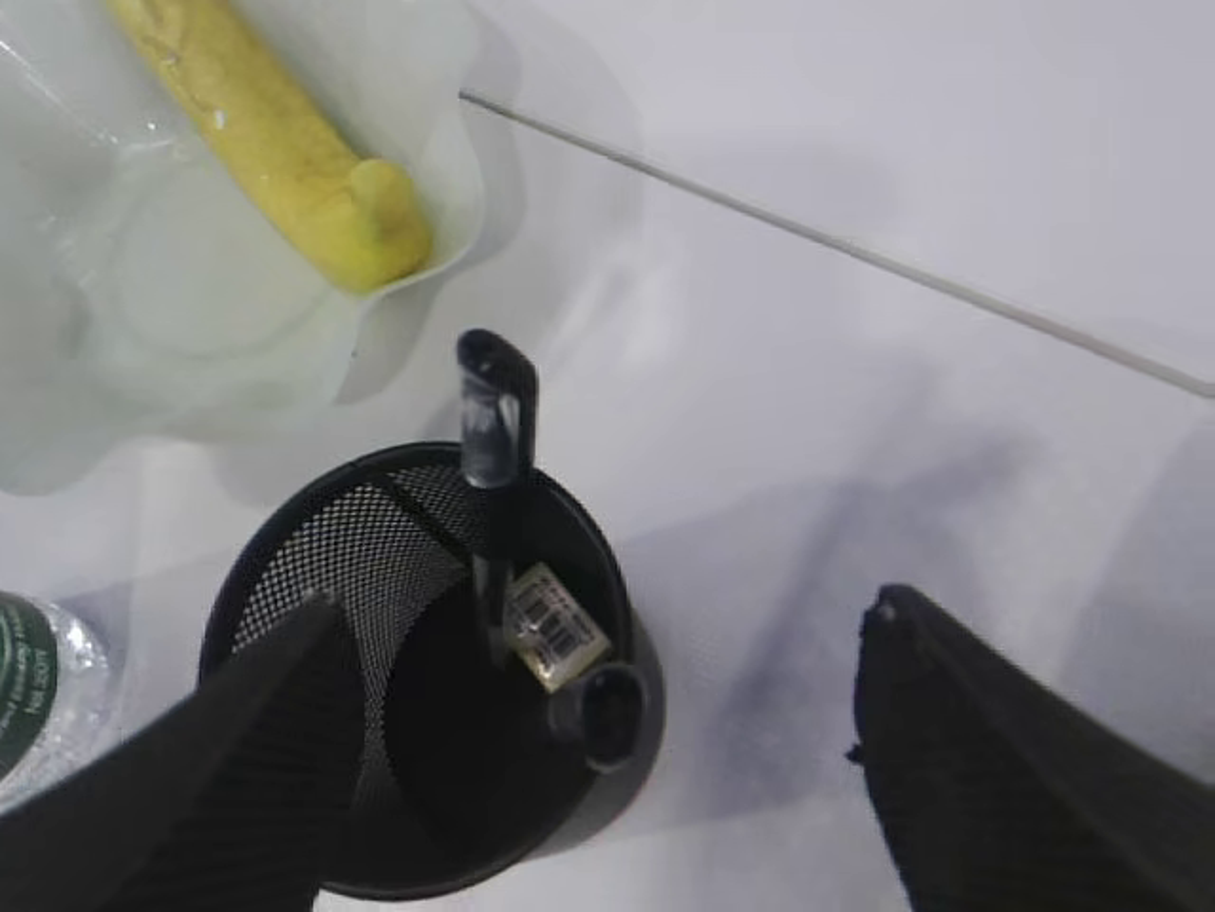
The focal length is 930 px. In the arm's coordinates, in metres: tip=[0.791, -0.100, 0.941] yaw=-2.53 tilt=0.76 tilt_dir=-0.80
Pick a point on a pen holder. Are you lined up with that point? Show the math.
Pen holder: pixel (380, 551)
Going straight down, the gripper lands at: (641, 647)
Offset right in the image ≈ -0.068 m
Offset up in the image ≈ 0.027 m
Image right, in the arm's axes = (cos(yaw), sin(yaw)) = (cos(-2.53), sin(-2.53)) = (-0.819, -0.574)
Image up, in the arm's axes = (-sin(yaw), cos(yaw)) = (0.574, -0.819)
Move = offset right × image right + offset up × image up = -0.068 × (-0.819, -0.574) + 0.027 × (0.574, -0.819) = (0.071, 0.017) m
Goal = tip + move = (0.791, -0.100) + (0.071, 0.017) = (0.862, -0.083) m
Distance to move = √(0.071² + 0.017²) = 0.073 m
Lined up (within 0.02 m)? 0.073 ≥ 0.02, so no
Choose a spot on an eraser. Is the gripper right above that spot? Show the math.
Eraser: pixel (553, 626)
Going straight down, the gripper lands at: (641, 647)
Offset right in the image ≈ -0.032 m
Offset up in the image ≈ 0.013 m
Image right, in the arm's axes = (cos(yaw), sin(yaw)) = (cos(-2.53), sin(-2.53)) = (-0.819, -0.574)
Image up, in the arm's axes = (-sin(yaw), cos(yaw)) = (0.574, -0.819)
Move = offset right × image right + offset up × image up = -0.032 × (-0.819, -0.574) + 0.013 × (0.574, -0.819) = (0.034, 0.008) m
Goal = tip + move = (0.791, -0.100) + (0.034, 0.008) = (0.825, -0.092) m
Distance to move = √(0.034² + 0.008²) = 0.035 m
Lined up (within 0.02 m)? 0.035 ≥ 0.02, so no
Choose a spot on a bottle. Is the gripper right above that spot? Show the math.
Bottle: pixel (29, 684)
Going straight down, the gripper lands at: (641, 647)
Offset right in the image ≈ -0.169 m
Offset up in the image ≈ -0.001 m
Image right, in the arm's axes = (cos(yaw), sin(yaw)) = (cos(-2.53), sin(-2.53)) = (-0.819, -0.574)
Image up, in the arm's axes = (-sin(yaw), cos(yaw)) = (0.574, -0.819)
Move = offset right × image right + offset up × image up = -0.169 × (-0.819, -0.574) + (-0.001) × (0.574, -0.819) = (0.138, 0.098) m
Goal = tip + move = (0.791, -0.100) + (0.138, 0.098) = (0.929, -0.002) m
Distance to move = √(0.138² + 0.098²) = 0.169 m
Lined up (within 0.02 m)? 0.169 ≥ 0.02, so no
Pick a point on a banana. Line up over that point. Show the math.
Banana: pixel (266, 133)
Going straight down, the gripper lands at: (641, 647)
Offset right in the image ≈ -0.132 m
Offset up in the image ≈ 0.178 m
Image right, in the arm's axes = (cos(yaw), sin(yaw)) = (cos(-2.53), sin(-2.53)) = (-0.819, -0.574)
Image up, in the arm's axes = (-sin(yaw), cos(yaw)) = (0.574, -0.819)
Move = offset right × image right + offset up × image up = -0.132 × (-0.819, -0.574) + 0.178 × (0.574, -0.819) = (0.210, -0.070) m
Goal = tip + move = (0.791, -0.100) + (0.210, -0.070) = (1.001, -0.170) m
Distance to move = √(0.210² + (-0.070)²) = 0.221 m
Lined up before the move (within 0.02 m)? 0.221 ≥ 0.02, so no
